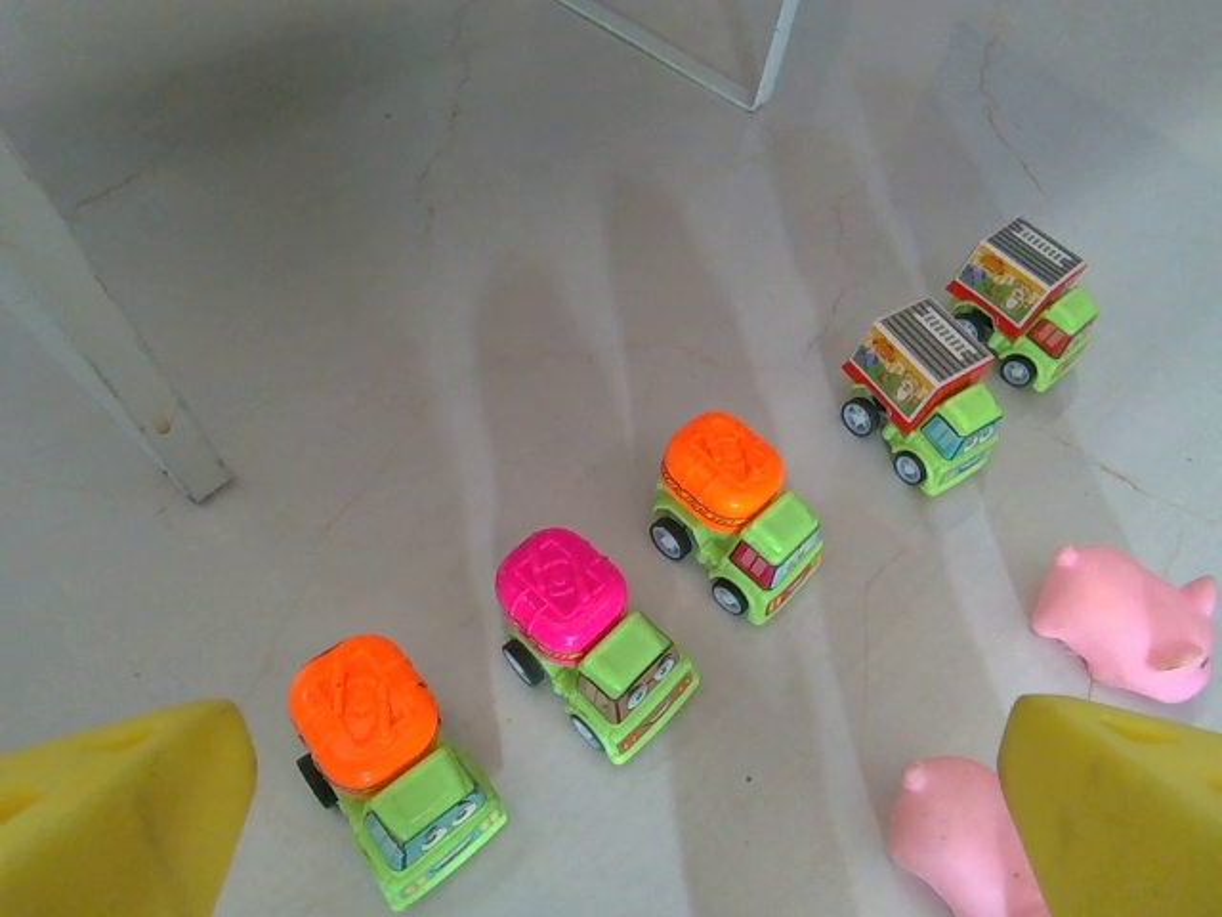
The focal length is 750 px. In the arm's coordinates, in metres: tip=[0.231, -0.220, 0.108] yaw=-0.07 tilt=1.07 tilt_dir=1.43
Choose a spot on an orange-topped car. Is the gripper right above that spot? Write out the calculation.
Orange-topped car: pixel (392, 765)
Where the gripper would land: (573, 851)
Gap right in the image ≈ -0.038 m
Gap up in the image ≈ 0.009 m
Image right, in the arm's axes = (cos(yaw), sin(yaw)) = (cos(-0.07), sin(-0.07)) = (0.998, -0.070)
Image up, in the arm's axes = (-sin(yaw), cos(yaw)) = (0.070, 0.998)
Move = gap right × image right + gap up × image up = -0.038 × (0.998, -0.070) + 0.009 × (0.070, 0.998) = (-0.037, 0.012) m
New position = tip + move = (0.231, -0.220) + (-0.037, 0.012) = (0.194, -0.208) m
Distance to move = √((-0.037)² + 0.012²) = 0.039 m
Lined up (within 0.02 m)? 0.039 ≥ 0.02, so no
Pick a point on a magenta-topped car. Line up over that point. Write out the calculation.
Magenta-topped car: pixel (581, 640)
Where the gripper would land: (573, 851)
Gap right in the image ≈ -0.001 m
Gap up in the image ≈ 0.037 m
Image right, in the arm's axes = (cos(yaw), sin(yaw)) = (cos(-0.07), sin(-0.07)) = (0.998, -0.070)
Image up, in the arm's axes = (-sin(yaw), cos(yaw)) = (0.070, 0.998)
Move = gap right × image right + gap up × image up = -0.001 × (0.998, -0.070) + 0.037 × (0.070, 0.998) = (0.002, 0.037) m
New position = tip + move = (0.231, -0.220) + (0.002, 0.037) = (0.233, -0.183) m
Distance to move = √(0.002² + 0.037²) = 0.037 m
Lined up before the move (within 0.02 m)? 0.037 ≥ 0.02, so no
